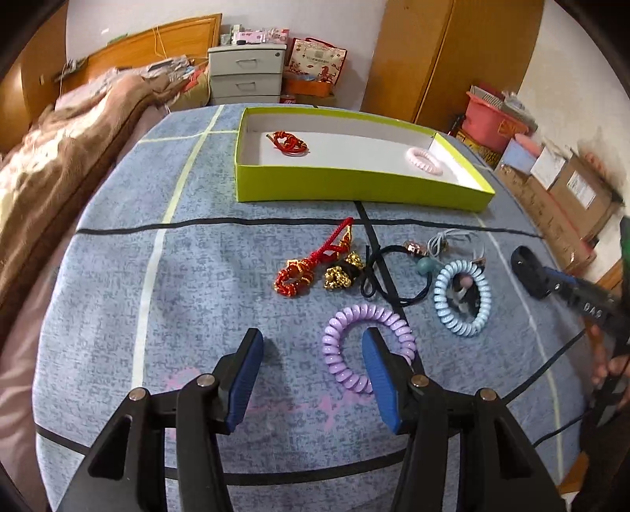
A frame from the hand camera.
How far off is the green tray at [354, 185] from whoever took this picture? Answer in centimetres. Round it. approximately 18 cm
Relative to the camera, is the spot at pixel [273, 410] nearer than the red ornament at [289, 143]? yes
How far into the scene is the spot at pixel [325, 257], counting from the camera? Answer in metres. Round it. approximately 0.15 m
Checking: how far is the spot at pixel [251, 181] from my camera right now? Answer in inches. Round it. approximately 7 in
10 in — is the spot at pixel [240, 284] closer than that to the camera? yes
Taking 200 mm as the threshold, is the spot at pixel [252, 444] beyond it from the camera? no
